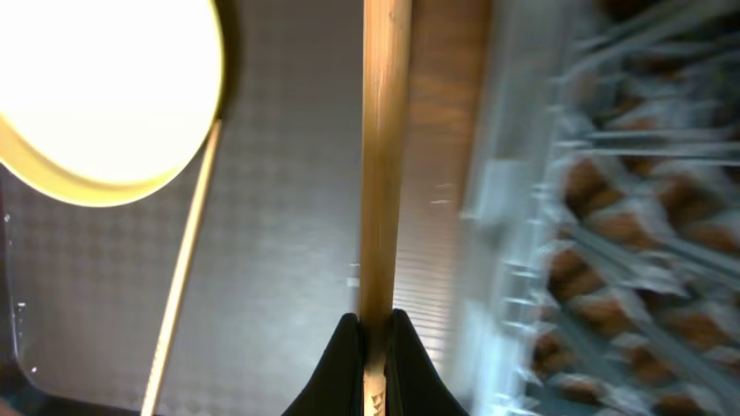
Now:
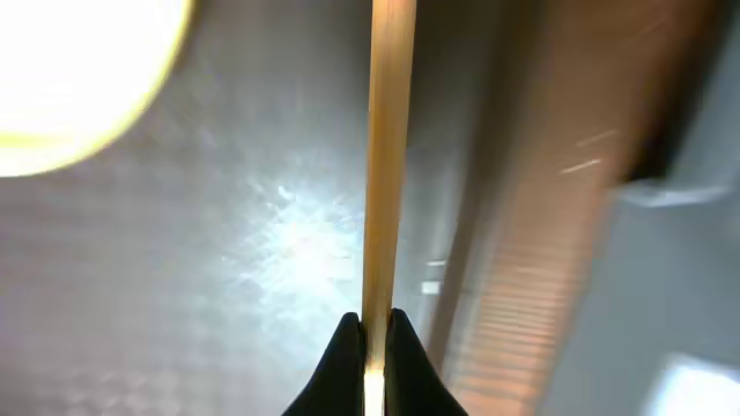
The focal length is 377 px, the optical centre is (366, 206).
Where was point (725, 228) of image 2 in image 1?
[542, 241]
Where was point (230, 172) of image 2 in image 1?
[227, 204]
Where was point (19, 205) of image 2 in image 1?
[98, 225]
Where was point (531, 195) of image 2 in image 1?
[412, 219]
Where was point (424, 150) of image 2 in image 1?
[343, 190]
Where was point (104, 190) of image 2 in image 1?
[150, 215]
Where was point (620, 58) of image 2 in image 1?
[454, 135]
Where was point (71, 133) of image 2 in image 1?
[135, 180]
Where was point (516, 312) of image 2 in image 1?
[414, 302]
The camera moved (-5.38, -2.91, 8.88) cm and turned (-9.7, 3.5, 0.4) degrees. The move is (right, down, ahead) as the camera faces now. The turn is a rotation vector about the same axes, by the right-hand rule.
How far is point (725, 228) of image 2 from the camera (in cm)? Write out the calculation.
Same point in image 1: (542, 241)
Lens distortion: small
Without the rotation = (542, 241) rotated by (9.7, -3.5, -0.4) degrees = (515, 176)
Disparity in x = 515 − 725 = -210 px
Pixels from centre = 515 − 366 = 149 px
Depth = (focal length × move right − pixels from centre × move ahead) ÷ disparity = (377 × (-5.38) − 149 × 8.88) ÷ (-210) = (-2028.26 − 1323.12) ÷ (-210) = -3351.38 ÷ (-210) = 16.0 cm
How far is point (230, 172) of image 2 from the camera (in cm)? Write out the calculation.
Same point in image 1: (227, 204)
Lens distortion: small
Without the rotation = (227, 204) rotated by (9.7, -3.5, -0.4) degrees = (198, 140)
Disparity in x = 198 − 230 = -32 px
Pixels from centre = 198 − 366 = -168 px
Depth = (focal length × move right − pixels from centre × move ahead) ÷ disparity = (377 × (-5.38) − (-168) × 8.88) ÷ (-32) = (-2028.26 − (-1491.84)) ÷ (-32) = -536.42 ÷ (-32) = 16.8 cm
